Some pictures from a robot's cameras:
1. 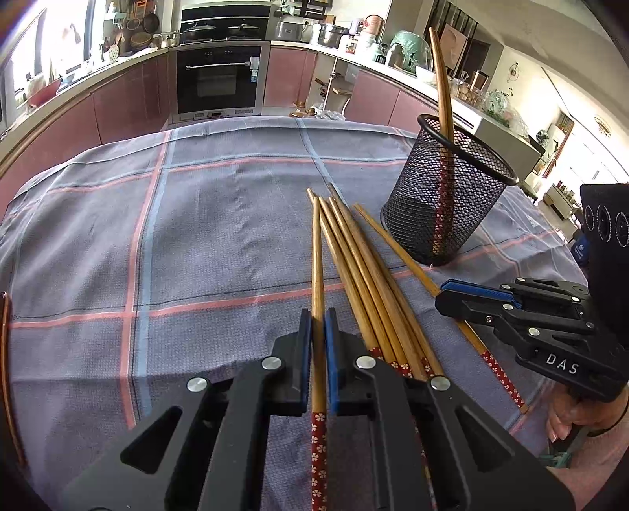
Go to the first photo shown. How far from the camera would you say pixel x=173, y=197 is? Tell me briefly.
Looks like 17.6 cm.
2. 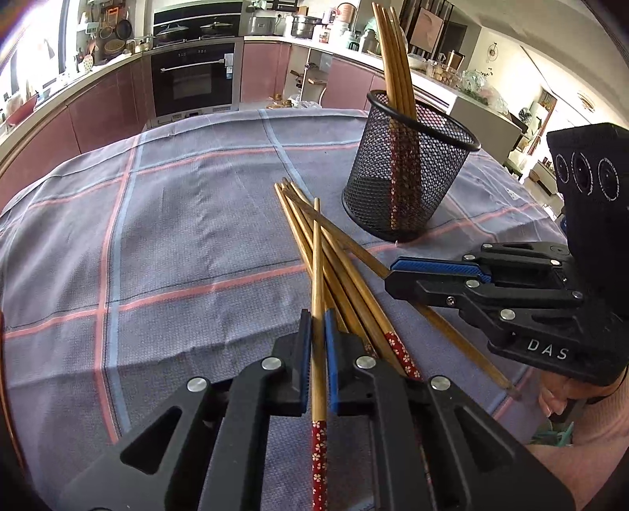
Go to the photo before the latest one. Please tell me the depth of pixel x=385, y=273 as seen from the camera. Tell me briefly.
I'd estimate 16.9 cm.
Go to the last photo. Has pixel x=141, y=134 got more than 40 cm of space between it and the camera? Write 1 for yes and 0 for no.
0
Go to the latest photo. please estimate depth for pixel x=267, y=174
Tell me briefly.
Around 21.3 cm.
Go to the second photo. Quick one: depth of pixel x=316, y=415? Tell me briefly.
About 9.2 cm from the camera.
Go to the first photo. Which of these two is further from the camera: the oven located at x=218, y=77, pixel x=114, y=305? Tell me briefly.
The farther one is the oven located at x=218, y=77.
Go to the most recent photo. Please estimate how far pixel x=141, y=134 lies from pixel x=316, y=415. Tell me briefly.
That's roughly 35.5 cm.
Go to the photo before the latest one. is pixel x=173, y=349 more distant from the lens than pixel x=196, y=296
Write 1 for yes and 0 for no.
0
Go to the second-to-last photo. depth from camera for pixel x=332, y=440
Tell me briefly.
About 9.6 cm from the camera.
